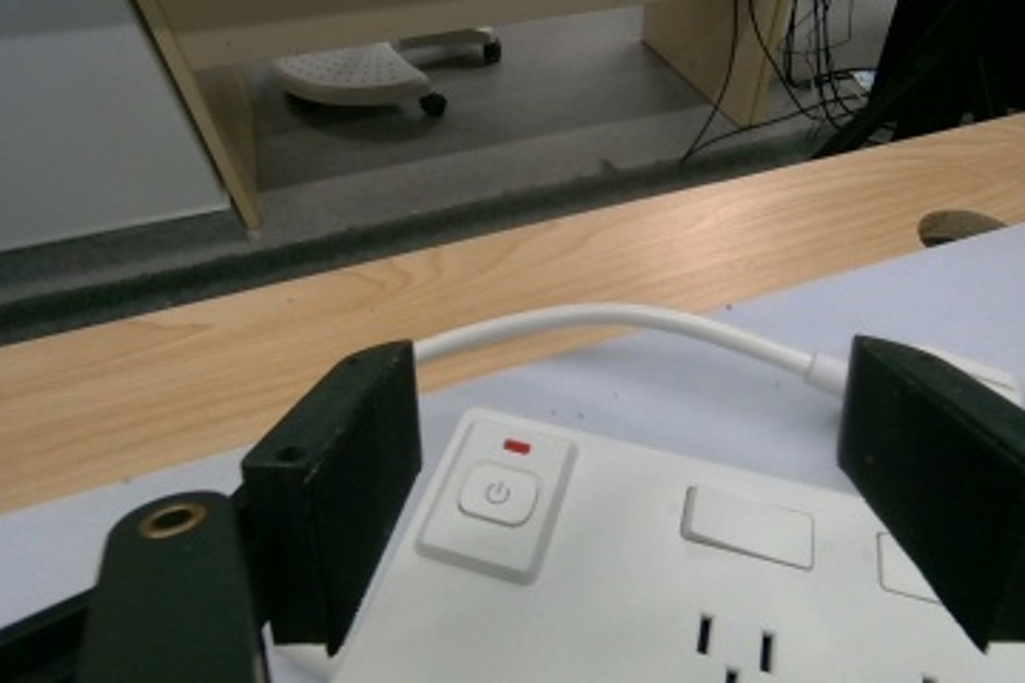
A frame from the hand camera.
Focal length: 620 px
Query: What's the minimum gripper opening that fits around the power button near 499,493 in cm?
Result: 1.7cm.
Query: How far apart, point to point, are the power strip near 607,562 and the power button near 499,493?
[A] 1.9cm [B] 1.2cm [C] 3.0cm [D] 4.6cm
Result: [C] 3.0cm
